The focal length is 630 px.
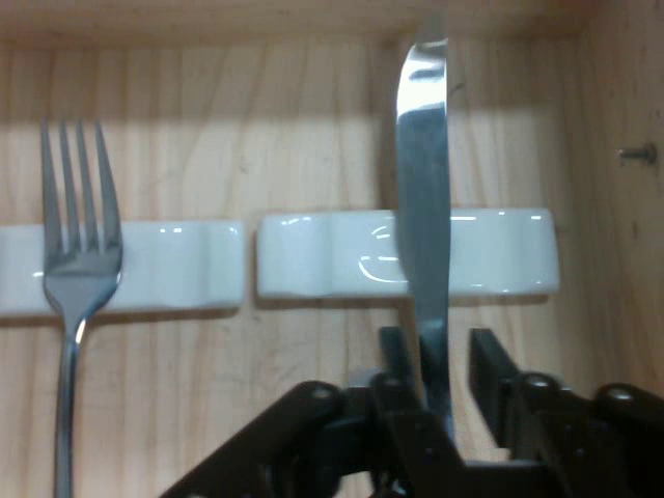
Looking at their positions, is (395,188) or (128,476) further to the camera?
(395,188)

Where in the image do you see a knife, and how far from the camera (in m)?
[423,188], 0.243 m

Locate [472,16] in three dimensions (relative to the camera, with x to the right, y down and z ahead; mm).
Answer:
(56, -92, 251)

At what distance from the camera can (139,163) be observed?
25.2 centimetres

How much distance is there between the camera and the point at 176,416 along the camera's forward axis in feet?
0.758

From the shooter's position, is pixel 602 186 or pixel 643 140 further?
pixel 602 186

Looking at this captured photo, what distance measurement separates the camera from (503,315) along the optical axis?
0.795ft

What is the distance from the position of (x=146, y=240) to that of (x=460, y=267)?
11.8cm

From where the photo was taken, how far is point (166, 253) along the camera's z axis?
23.4 cm

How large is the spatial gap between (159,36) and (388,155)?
105 millimetres

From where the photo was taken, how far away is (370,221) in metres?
0.239

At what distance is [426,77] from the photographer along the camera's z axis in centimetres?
25.8

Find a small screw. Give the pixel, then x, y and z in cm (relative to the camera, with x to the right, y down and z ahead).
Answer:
(634,156), at (10.3, -3.2, 21.6)

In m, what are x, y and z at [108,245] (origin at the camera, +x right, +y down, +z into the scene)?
(-0.082, -0.001, 0.232)

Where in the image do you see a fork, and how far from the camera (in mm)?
[78, 250], 231 mm

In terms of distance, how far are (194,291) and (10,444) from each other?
0.277ft

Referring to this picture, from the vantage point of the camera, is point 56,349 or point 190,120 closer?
point 56,349

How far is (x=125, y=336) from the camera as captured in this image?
23.6cm

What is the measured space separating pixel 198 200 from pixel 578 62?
0.166 m

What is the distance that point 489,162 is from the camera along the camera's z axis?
0.838ft
